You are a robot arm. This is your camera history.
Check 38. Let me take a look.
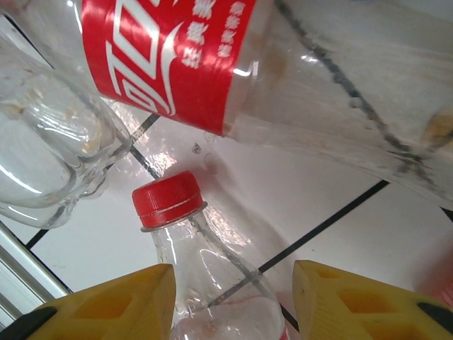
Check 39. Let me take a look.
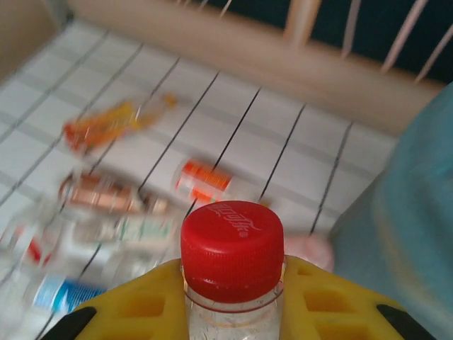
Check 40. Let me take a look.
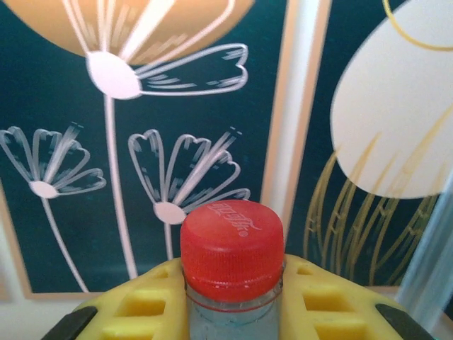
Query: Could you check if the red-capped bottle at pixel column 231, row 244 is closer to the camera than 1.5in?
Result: No
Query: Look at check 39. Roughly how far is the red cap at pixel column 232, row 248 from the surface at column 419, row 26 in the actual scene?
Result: 19.6in
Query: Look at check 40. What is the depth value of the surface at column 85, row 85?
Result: 11.2in
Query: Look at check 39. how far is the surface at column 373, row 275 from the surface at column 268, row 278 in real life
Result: 10.6in
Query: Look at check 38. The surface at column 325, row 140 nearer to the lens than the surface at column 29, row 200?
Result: No
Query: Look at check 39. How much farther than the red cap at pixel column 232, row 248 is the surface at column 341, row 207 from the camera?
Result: 16.3in
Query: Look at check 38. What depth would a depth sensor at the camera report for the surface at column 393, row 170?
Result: 5.2in
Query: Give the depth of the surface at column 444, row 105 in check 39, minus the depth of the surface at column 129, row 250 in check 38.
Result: 2.1in
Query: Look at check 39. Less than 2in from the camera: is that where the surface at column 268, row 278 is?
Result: No
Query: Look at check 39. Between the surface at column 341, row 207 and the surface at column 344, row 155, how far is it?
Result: 4.1in
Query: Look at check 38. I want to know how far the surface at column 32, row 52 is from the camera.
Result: 5.6in
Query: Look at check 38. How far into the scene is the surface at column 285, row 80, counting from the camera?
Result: 5.1in
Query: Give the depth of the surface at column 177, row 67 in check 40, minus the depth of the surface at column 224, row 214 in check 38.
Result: 5.3in
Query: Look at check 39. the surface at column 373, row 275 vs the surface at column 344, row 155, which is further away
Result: The surface at column 344, row 155
